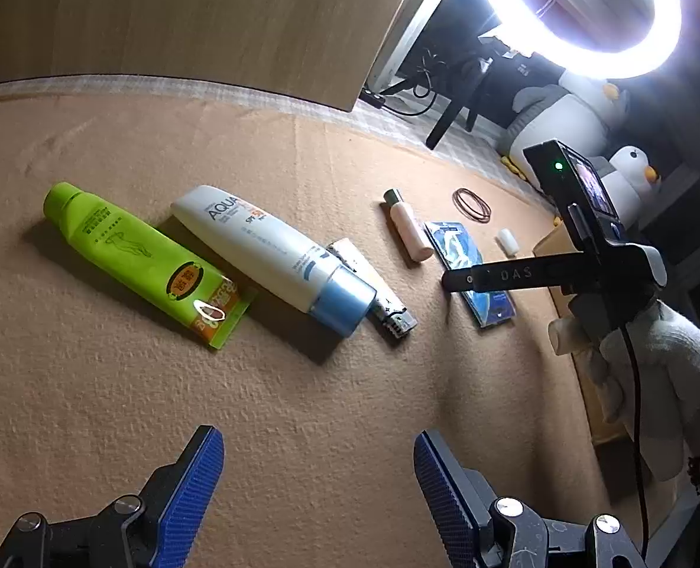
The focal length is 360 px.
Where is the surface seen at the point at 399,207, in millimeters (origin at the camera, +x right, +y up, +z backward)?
(44, 67, -311)

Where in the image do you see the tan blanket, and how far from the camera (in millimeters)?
(20, 376), 130 millimeters

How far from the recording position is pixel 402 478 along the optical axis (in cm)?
19.2

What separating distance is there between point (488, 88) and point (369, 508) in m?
0.672

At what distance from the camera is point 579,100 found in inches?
17.87

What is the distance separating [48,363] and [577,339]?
0.346m

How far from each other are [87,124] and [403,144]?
351 mm

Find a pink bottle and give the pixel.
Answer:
(408, 225)

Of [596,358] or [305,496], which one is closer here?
[305,496]

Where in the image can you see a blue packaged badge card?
(489,307)

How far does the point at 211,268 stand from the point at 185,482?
0.150 m

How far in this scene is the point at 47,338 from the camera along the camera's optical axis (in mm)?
148

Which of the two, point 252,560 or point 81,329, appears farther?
point 81,329

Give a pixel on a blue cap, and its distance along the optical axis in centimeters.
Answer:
(343, 302), 21.2 centimeters

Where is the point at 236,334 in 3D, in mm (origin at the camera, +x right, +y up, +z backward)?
(-65, -28, -201)

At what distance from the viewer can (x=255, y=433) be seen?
17.4 centimetres

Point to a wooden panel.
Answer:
(175, 10)

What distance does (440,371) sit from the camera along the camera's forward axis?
9.82 inches

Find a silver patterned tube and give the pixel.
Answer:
(387, 306)

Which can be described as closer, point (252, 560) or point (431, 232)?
point (252, 560)

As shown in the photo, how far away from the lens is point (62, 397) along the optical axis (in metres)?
0.137

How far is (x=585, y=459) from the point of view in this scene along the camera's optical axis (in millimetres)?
272

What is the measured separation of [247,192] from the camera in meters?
0.270
